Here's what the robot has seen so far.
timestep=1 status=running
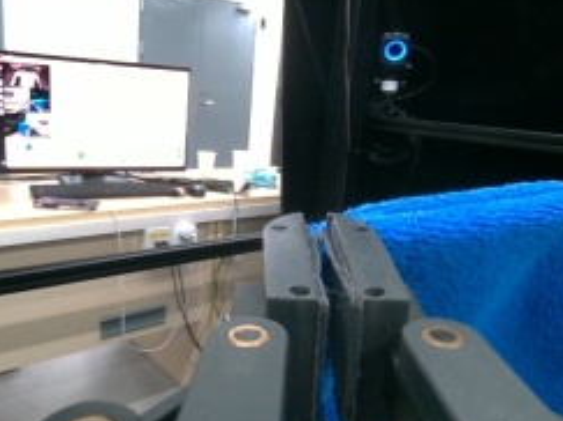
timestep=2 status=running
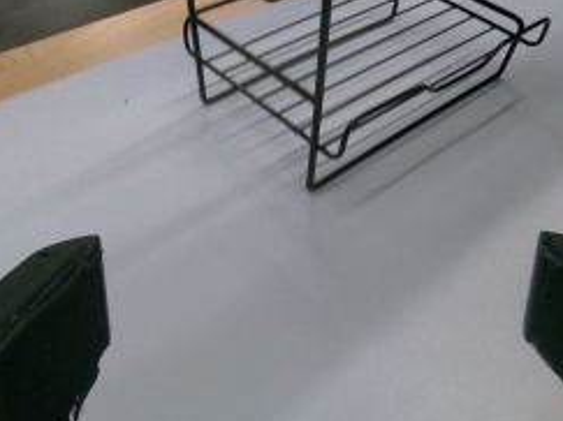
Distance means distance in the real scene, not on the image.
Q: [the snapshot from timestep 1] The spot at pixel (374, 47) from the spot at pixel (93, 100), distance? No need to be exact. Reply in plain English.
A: Roughly 0.9 metres in a straight line.
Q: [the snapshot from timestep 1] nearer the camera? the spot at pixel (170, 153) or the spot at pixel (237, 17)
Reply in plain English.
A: The spot at pixel (170, 153) is closer.
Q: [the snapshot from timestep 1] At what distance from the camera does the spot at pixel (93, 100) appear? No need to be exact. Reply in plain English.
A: Roughly 1.6 metres from the viewpoint.
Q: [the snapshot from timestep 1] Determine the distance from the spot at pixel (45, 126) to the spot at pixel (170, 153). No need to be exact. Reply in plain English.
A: Around 0.4 metres.
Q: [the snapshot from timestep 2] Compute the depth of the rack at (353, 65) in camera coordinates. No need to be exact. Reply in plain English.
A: Roughly 0.4 metres.
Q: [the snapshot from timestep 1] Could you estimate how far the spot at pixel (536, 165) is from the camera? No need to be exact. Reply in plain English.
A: Approximately 1.2 metres.
